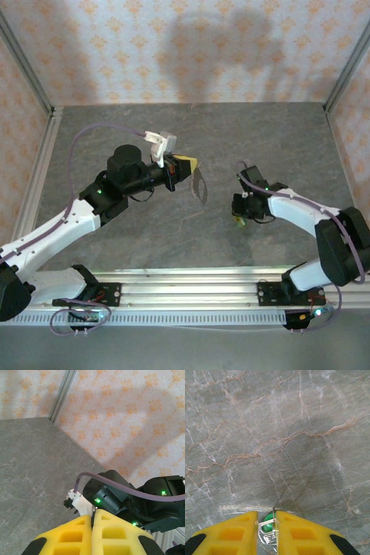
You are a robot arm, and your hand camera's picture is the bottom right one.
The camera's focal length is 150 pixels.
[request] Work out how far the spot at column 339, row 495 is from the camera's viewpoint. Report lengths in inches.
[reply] About 4.0 inches
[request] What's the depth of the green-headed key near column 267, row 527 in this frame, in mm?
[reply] About 114 millimeters
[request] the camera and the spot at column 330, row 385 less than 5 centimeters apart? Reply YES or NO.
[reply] NO
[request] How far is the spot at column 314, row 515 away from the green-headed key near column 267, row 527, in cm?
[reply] About 3.6 centimeters
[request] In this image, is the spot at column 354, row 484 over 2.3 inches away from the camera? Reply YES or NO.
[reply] YES
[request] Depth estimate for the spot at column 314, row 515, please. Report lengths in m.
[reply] About 0.106 meters
